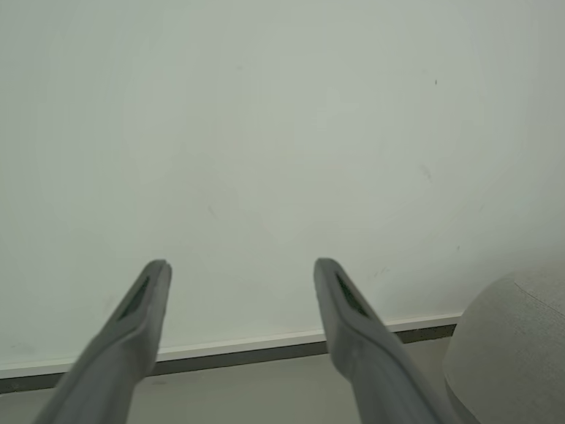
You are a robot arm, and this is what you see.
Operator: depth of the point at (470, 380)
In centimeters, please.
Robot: 60.0
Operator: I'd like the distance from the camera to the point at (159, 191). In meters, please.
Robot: 0.606
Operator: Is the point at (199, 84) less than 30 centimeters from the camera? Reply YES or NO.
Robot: NO
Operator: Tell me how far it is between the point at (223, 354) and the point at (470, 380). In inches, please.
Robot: 18.5
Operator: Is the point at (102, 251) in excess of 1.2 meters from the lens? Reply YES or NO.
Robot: NO
